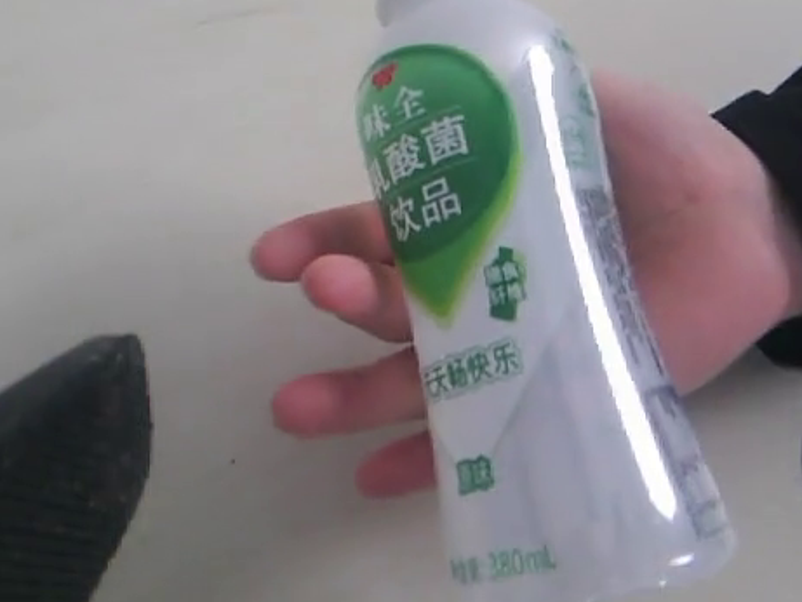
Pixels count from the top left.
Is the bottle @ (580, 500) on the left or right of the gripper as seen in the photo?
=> right
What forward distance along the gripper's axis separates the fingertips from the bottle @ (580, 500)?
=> 1.1 inches
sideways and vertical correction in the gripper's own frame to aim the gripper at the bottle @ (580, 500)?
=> right by 0.6 inches, then down by 1.6 inches
